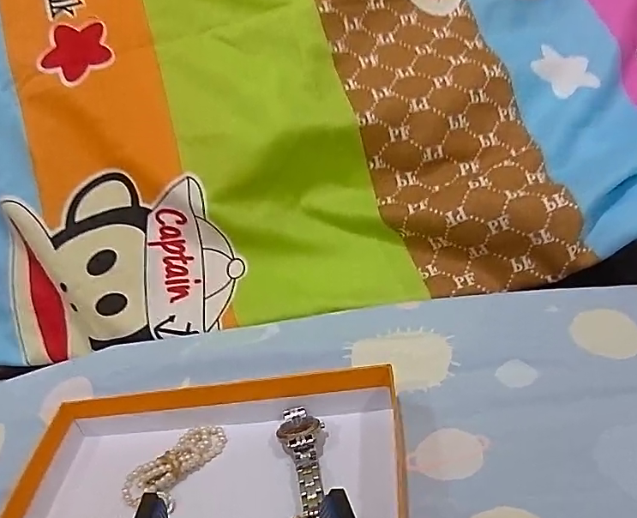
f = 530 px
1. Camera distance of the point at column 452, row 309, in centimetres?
35.8 cm.
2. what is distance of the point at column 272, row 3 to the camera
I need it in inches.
17.3 in.
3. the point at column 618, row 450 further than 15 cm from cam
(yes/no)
Yes.
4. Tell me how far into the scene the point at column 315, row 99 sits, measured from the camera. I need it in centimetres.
42.8 cm.
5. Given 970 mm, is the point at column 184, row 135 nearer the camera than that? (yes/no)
Yes.
